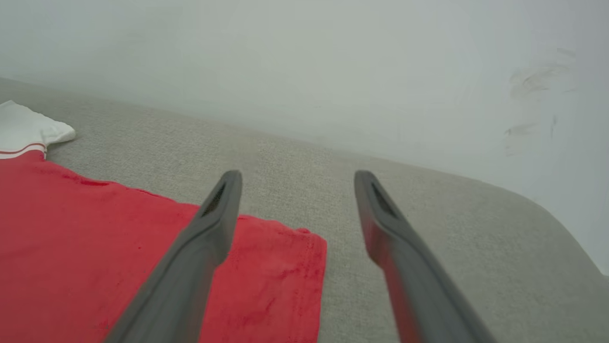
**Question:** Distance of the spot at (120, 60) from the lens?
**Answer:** 567 mm

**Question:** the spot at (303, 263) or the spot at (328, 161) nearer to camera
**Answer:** the spot at (303, 263)

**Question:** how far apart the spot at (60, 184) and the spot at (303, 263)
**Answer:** 228 mm

